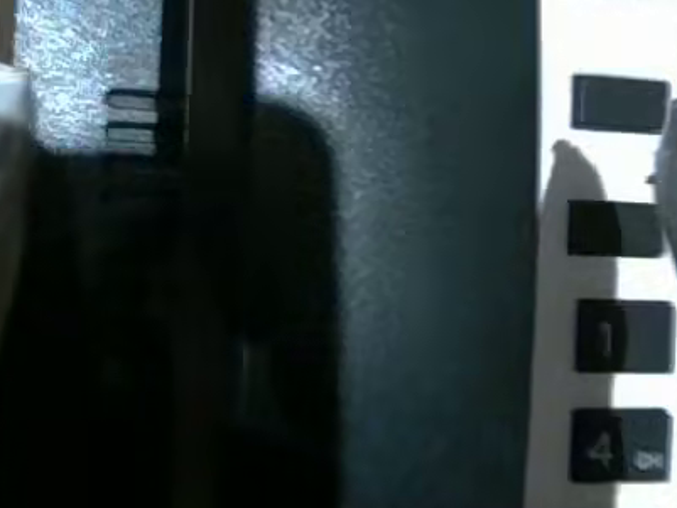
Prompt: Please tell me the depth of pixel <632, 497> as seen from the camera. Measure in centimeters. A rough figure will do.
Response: 15 centimeters.

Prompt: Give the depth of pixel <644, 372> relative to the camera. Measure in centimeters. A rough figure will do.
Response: 15 centimeters.

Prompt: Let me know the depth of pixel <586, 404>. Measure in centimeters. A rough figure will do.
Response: 15 centimeters.

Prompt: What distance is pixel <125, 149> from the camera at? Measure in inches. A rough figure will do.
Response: 4 inches.

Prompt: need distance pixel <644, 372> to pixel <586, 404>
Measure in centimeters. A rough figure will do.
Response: 1 centimeter.

